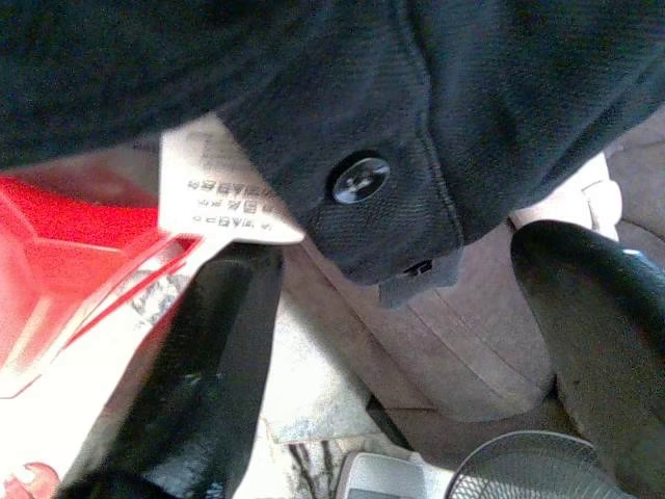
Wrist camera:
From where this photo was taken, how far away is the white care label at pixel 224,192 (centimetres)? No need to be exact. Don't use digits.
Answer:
Eight centimetres
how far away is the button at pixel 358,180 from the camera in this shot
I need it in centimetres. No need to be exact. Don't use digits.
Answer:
Eight centimetres
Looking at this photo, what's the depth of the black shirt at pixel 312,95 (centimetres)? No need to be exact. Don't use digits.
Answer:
Six centimetres
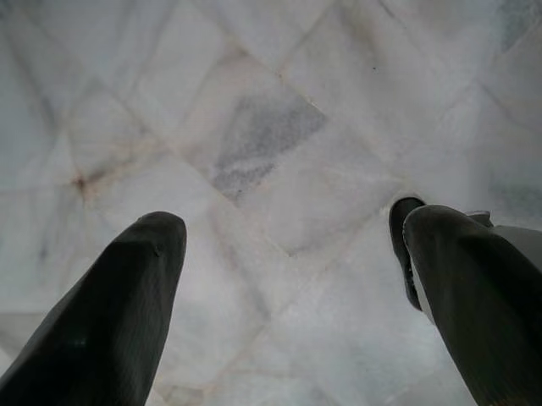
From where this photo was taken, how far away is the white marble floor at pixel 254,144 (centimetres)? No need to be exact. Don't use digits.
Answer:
Sixty-five centimetres
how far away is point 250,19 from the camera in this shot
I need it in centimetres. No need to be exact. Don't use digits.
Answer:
Sixty-four centimetres
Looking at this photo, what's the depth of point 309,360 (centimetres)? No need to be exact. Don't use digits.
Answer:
Sixty-five centimetres
